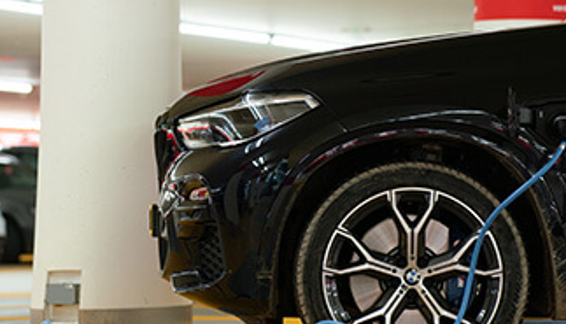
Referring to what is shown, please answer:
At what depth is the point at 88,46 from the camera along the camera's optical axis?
24.4 feet

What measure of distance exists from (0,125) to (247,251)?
153 ft

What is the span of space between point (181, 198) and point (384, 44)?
2.97 ft

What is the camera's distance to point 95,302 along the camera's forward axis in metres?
7.37

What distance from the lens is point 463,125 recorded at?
5.67 metres

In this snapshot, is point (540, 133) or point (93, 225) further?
point (93, 225)

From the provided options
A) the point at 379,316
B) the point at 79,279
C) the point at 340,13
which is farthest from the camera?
the point at 340,13

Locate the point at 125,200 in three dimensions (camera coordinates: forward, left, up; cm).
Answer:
(747, 71, -17)

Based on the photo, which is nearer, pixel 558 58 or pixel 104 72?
pixel 558 58

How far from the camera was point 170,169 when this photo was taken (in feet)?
20.1

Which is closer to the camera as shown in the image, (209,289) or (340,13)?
(209,289)

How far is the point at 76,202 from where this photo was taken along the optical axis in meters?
7.43

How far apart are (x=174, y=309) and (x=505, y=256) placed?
234 centimetres

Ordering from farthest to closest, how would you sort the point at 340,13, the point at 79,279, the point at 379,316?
the point at 340,13 > the point at 79,279 > the point at 379,316

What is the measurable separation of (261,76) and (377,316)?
95 centimetres

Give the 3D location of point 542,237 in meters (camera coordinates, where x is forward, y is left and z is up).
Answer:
(5.69, -0.87, -0.25)

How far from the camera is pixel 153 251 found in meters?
7.54

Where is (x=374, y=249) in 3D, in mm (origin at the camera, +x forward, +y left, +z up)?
(5712, -309, -297)

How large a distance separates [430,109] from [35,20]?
76.6 ft

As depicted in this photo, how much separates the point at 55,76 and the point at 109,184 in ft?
1.81

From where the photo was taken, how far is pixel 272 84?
586 cm

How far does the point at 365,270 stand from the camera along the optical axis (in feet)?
18.7

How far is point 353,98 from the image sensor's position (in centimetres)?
574
